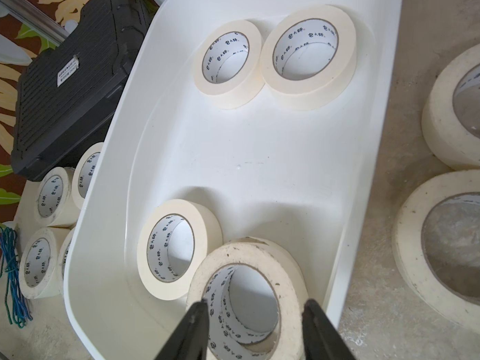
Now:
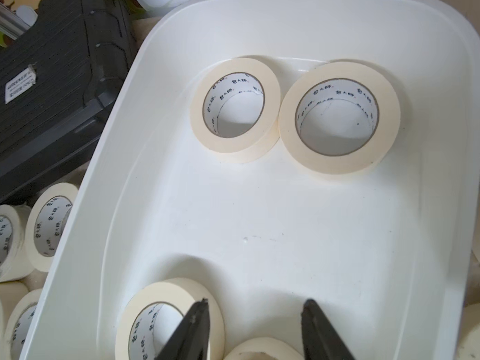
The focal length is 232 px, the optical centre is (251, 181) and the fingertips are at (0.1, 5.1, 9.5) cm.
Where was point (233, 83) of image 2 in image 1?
[227, 44]
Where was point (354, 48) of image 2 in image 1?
out of view
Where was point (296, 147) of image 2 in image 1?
[274, 80]
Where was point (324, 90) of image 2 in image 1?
[298, 33]
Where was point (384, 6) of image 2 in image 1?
out of view
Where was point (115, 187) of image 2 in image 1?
[135, 132]
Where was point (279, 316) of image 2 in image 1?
[266, 222]
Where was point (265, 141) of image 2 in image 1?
[250, 81]
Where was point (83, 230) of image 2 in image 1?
[110, 171]
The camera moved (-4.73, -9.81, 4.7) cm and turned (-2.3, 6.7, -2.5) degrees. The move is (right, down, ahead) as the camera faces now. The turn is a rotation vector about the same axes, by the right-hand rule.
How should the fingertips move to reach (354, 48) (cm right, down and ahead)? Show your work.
Same point in image 1: out of view, so can't triangulate
Depth: about 24.3 cm
Right of the camera: about 10.8 cm
Down from the camera: about -13.0 cm
Offset = (right, down, depth) - fingertips = (10.8, -13.0, 24.3) - (0.1, 5.1, 9.5) = (10.7, -18.1, 14.8) cm
Between the fingers? no
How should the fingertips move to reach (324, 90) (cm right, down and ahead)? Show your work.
Same point in image 1: (298, 33)
Lens distortion: small, but non-square pixels can throw off triangulation
Depth: about 26.0 cm
Right of the camera: about 8.2 cm
Down from the camera: about -9.6 cm
Offset = (right, down, depth) - fingertips = (8.2, -9.6, 26.0) - (0.1, 5.1, 9.5) = (8.1, -14.7, 16.5) cm
Between the fingers? no
